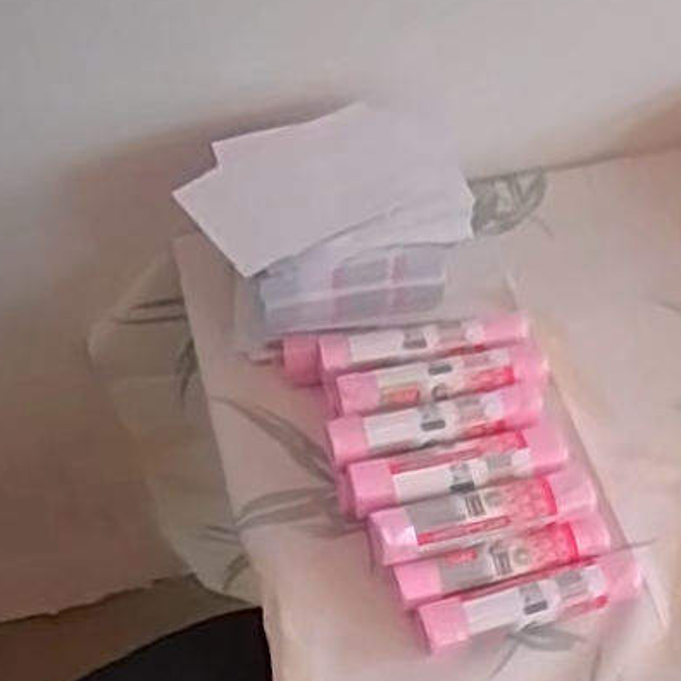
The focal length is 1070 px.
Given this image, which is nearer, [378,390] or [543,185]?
[378,390]

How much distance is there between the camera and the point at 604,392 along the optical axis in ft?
2.086

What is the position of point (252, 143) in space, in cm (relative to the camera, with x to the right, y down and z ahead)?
(-4.8, -11.0, 63.9)

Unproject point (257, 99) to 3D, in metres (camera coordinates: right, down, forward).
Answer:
(-0.045, -0.135, 0.641)

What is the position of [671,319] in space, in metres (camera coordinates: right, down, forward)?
(0.214, -0.013, 0.682)

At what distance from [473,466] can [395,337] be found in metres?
0.094

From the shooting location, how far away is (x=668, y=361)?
2.157 feet

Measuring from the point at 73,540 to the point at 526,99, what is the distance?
0.542 meters

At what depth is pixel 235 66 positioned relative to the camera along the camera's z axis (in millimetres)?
614

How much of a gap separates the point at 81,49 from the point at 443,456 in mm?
280

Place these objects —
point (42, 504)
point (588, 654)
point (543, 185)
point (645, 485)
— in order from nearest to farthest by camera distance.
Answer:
point (588, 654) → point (645, 485) → point (543, 185) → point (42, 504)

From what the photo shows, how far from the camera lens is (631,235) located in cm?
72.4

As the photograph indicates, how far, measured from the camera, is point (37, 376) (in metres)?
0.818

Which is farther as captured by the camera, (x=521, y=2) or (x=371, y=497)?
(x=521, y=2)

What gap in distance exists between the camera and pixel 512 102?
696 millimetres

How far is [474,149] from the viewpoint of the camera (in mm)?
723

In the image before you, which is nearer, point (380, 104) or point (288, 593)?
point (288, 593)

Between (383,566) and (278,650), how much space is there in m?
0.073

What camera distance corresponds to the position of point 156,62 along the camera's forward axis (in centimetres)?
60.4

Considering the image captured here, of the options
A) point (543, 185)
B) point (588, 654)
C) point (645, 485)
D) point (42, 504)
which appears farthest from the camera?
point (42, 504)

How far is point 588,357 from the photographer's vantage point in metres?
0.652

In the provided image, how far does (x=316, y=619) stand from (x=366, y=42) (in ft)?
1.034

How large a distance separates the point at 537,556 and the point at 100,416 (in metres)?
0.414
